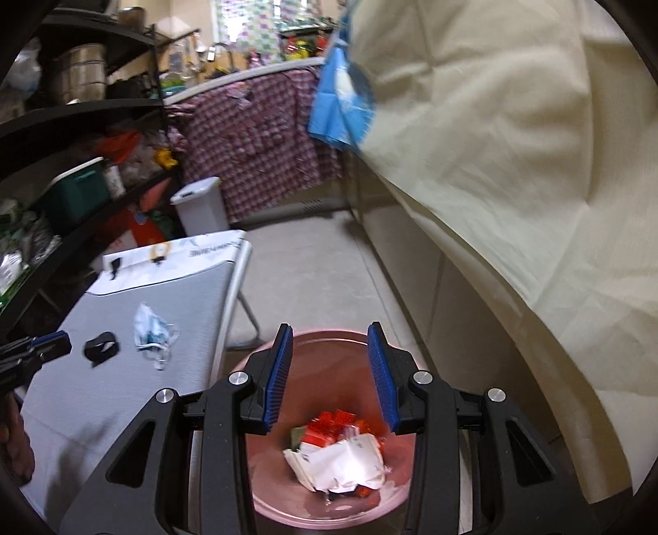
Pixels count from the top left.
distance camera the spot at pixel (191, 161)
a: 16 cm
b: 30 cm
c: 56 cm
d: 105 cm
d
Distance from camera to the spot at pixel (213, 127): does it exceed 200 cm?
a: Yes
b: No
b
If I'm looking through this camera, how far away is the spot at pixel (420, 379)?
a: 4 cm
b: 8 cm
b
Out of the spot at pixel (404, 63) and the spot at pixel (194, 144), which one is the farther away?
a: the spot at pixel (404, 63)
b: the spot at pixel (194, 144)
b
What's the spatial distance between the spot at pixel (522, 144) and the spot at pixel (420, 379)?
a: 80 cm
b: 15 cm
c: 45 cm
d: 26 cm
b
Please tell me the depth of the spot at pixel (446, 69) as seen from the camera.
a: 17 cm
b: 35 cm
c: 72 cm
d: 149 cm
a
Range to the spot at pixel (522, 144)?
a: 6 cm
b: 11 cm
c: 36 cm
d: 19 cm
b
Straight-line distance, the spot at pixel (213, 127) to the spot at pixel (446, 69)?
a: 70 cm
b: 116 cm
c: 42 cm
b
